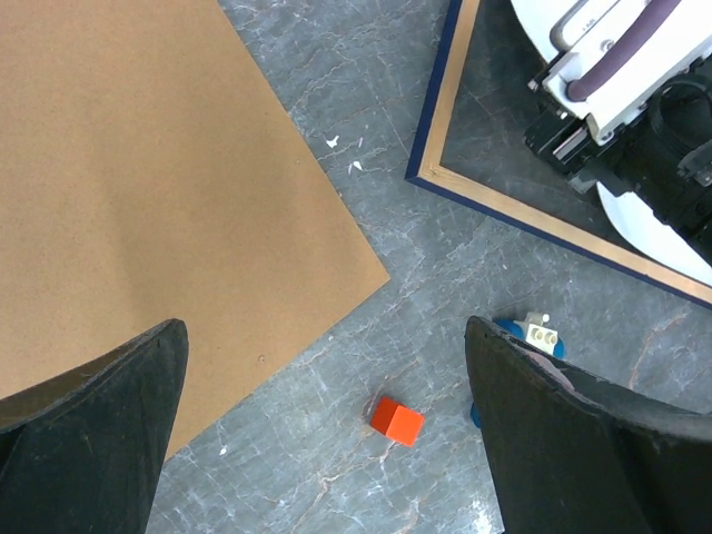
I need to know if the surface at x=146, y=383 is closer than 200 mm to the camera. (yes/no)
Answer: yes
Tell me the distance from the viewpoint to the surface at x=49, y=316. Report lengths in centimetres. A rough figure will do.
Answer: around 27 cm
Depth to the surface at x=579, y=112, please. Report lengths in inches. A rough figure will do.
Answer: around 9 in
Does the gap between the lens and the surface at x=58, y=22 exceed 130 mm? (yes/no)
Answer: yes
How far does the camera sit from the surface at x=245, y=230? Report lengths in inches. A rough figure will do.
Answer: around 13 in
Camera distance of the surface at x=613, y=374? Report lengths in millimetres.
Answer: around 480 mm
